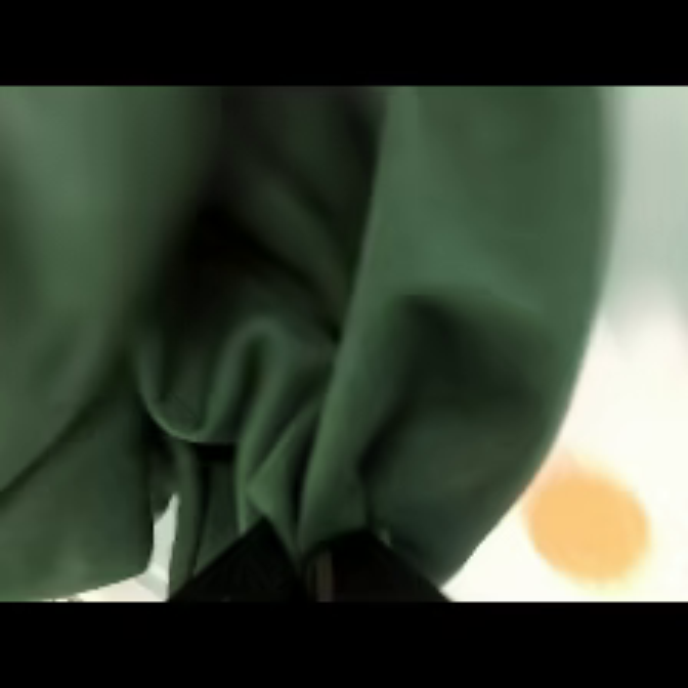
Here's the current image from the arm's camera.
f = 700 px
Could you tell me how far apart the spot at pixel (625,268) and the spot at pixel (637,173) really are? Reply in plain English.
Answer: Between the spot at pixel (625,268) and the spot at pixel (637,173), the distance is 0.8 inches.
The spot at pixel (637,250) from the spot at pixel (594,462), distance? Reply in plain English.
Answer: As the crow flies, the spot at pixel (637,250) to the spot at pixel (594,462) is 2.2 inches.
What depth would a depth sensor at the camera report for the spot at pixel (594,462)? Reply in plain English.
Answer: The depth of the spot at pixel (594,462) is 7.2 inches.
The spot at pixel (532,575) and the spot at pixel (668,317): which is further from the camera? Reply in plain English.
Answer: When the spot at pixel (532,575) and the spot at pixel (668,317) are compared by camera distance, the farther is the spot at pixel (532,575).
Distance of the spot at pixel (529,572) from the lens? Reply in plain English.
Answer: The estimated depth of the spot at pixel (529,572) from the camera is 8.3 inches.
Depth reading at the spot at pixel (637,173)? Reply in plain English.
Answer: Relative to the camera, the spot at pixel (637,173) sits at a depth of 6.0 inches.
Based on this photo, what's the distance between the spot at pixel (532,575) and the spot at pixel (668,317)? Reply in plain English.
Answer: From the spot at pixel (532,575) to the spot at pixel (668,317) it is 3.5 inches.
